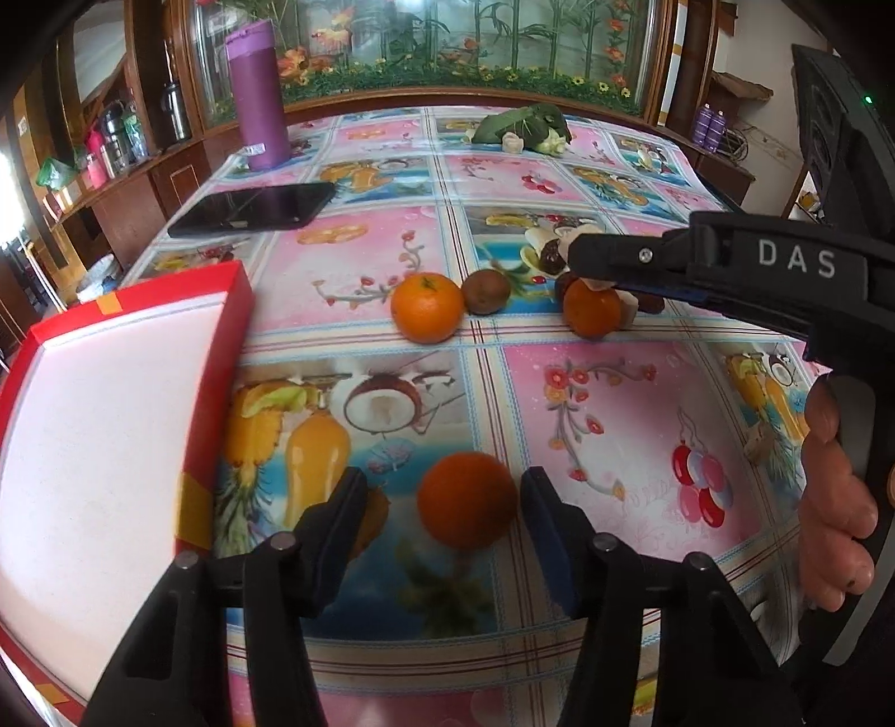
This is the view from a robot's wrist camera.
Would moving the orange at pixel (467,498) leftward in the camera view bring it horizontally closer to the phone at pixel (290,205)? -> yes
Which horizontal direction in the image must a gripper holding the orange at pixel (467,498) go to deliver it to the purple bottle at pixel (262,135), right or left? -> left
For someone looking through this camera's viewfinder, is the purple bottle at pixel (262,135) on their right or left? -> left
If depth is the z coordinate along the optical axis, pointing away from the lens, is the depth of the purple bottle at pixel (262,135) lower than that of the orange at pixel (467,498)? -> no
